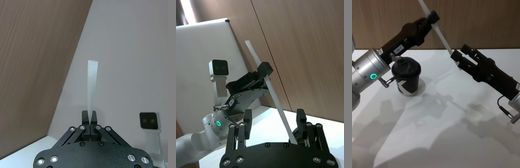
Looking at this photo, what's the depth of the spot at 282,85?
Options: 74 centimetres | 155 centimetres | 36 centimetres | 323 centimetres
74 centimetres

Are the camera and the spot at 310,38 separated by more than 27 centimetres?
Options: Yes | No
Yes

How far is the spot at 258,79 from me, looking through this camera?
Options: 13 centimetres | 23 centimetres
23 centimetres

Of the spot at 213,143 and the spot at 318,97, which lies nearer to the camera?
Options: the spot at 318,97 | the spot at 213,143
the spot at 213,143

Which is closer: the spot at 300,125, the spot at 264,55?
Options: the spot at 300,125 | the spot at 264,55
the spot at 300,125

